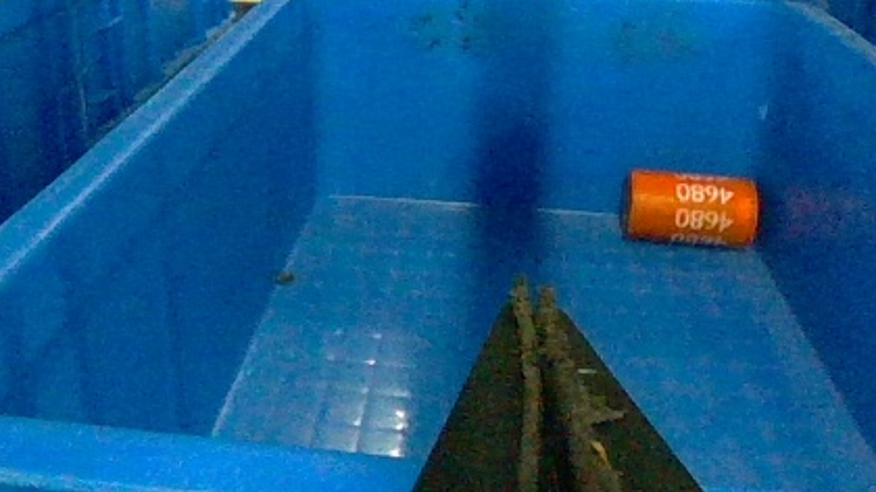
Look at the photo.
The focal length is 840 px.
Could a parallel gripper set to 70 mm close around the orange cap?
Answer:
yes
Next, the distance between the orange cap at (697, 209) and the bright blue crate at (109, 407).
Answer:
around 373 mm
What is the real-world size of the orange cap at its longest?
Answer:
around 81 mm
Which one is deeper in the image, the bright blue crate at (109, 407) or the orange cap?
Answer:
the orange cap
